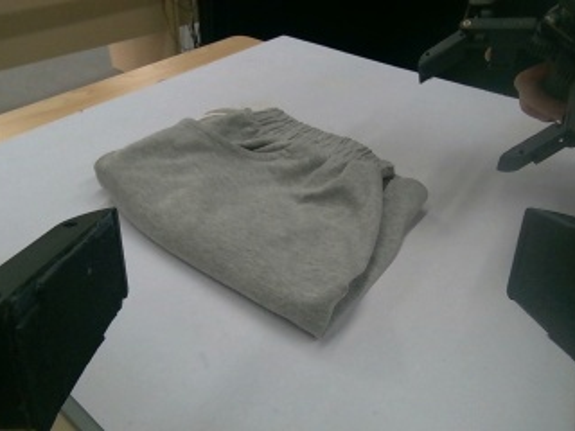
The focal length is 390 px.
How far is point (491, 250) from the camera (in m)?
0.304
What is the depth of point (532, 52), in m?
0.277
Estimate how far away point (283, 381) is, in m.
0.217
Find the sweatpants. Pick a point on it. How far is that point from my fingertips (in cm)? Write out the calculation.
Where the fingertips would meet: pixel (309, 222), depth: about 11.2 cm
Sweatpants: pixel (263, 211), depth: about 28.9 cm
Forward = object depth - fingertip depth = 28.9 - 11.2 = 17.7 cm
Right of the fingertips: about -1.9 cm
Down from the fingertips: about -0.5 cm
Distance = sqrt(forward^2 + right^2 + down^2) = sqrt(17.7^2 + (-1.9)^2 + (-0.5)^2) = 17.8 cm
